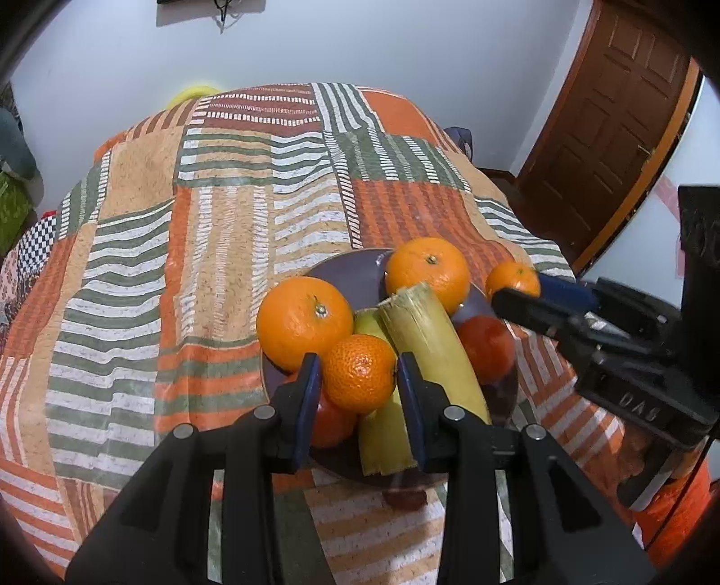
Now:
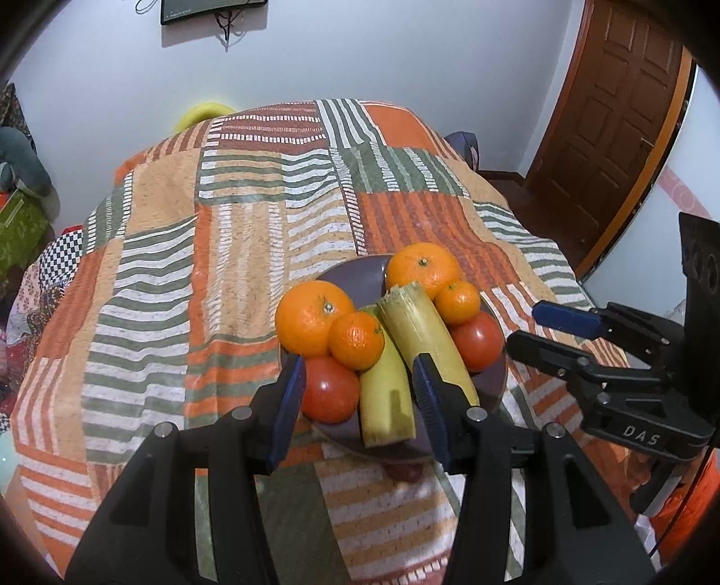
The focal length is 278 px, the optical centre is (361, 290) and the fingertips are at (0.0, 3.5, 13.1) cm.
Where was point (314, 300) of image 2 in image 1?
[304, 301]
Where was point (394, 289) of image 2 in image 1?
[401, 291]
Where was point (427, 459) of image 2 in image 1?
[431, 484]
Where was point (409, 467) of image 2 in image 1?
[412, 494]
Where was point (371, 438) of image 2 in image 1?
[370, 464]
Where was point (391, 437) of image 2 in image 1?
[395, 465]
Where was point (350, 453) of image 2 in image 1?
[344, 481]
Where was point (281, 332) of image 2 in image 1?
[263, 336]
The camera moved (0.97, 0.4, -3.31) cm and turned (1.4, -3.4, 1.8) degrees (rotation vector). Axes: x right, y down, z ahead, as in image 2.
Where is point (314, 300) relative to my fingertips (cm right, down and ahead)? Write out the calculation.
Same point in image 1: (304, 301)
Lens distortion: small
With the camera's turn undone = (304, 301) rotated by (-1.4, 3.4, -1.8) degrees = (321, 309)
Disparity in y = 309 - 300 = 9 px, too small to triangulate
Depth by eye: about 19.4 cm
Right of the camera = (x - centre x) * depth / focal length = (314 - 361) * 19.4 / 278 = -3.3 cm
Down from the camera = (y - centre y) * depth / focal length = (300 - 290) * 19.4 / 278 = 0.7 cm
Offset = (right, down, depth) - fingertips = (-3.3, 0.7, 19.4) - (0.0, 3.5, 13.1) = (-3.3, -2.8, 6.3) cm
Between the fingers? no
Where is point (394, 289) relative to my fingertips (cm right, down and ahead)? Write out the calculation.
Same point in image 1: (401, 291)
Lens distortion: small
With the camera's turn undone = (401, 291) rotated by (-1.4, 3.4, -1.8) degrees = (418, 296)
Disparity in x = 418 - 394 = 24 px
Pixels from centre = 418 - 361 = 57 px
Depth = (focal length * move right - pixels from centre * move ahead) / disparity = (278 * 0.97 - 57 * (-3.31)) / 24 = (269.66 - (-188.67)) / 24 = 458.33 / 24 = 19.1 cm
Right of the camera = (x - centre x) * depth / focal length = (394 - 361) * 19.1 / 278 = 2.3 cm
Down from the camera = (y - centre y) * depth / focal length = (289 - 290) * 19.1 / 278 = -0.1 cm
Offset = (right, down, depth) - fingertips = (2.3, -0.1, 19.1) - (0.0, 3.5, 13.1) = (2.3, -3.6, 6.0) cm
Between the fingers? no
